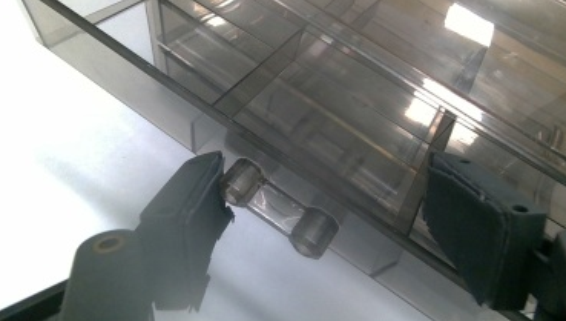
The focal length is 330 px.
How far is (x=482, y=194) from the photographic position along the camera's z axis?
0.070 m

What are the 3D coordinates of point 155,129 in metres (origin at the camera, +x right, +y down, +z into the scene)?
(-0.076, -0.018, 0.200)

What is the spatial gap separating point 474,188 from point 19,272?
0.605 ft

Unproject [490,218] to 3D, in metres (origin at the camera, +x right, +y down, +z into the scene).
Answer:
(0.043, 0.012, 0.067)

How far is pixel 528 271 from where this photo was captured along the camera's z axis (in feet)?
0.212

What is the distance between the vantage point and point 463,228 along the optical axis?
74mm

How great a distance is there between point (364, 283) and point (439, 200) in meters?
0.110

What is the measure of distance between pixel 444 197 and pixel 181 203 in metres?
0.060

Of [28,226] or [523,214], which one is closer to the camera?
[523,214]

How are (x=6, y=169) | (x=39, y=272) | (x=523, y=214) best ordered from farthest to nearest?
1. (x=6, y=169)
2. (x=39, y=272)
3. (x=523, y=214)

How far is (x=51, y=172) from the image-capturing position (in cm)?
17.8

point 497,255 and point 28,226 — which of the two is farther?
point 28,226

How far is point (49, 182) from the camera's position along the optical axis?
6.90 inches

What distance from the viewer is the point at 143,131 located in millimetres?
199

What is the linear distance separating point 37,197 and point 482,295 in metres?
0.194

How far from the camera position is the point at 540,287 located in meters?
0.061

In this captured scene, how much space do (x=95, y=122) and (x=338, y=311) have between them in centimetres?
17.1

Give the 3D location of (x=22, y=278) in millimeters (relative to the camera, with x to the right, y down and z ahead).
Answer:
(-116, 52, 152)

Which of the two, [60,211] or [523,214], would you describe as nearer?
[523,214]

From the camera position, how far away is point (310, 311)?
16.4 centimetres

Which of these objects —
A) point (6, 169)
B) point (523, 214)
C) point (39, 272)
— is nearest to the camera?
point (523, 214)

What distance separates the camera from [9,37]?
8.57 inches
